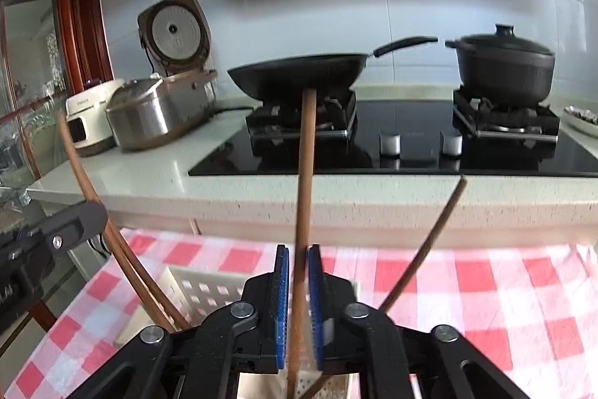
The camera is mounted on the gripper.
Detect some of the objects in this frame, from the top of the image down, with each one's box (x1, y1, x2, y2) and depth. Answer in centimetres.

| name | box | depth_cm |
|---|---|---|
| black cooking pot | [446, 25, 555, 107] | 39.0 |
| black frying pan | [228, 36, 438, 107] | 51.5 |
| silver rice cooker | [106, 70, 217, 151] | 64.8 |
| white kitchen appliance | [66, 79, 125, 157] | 75.3 |

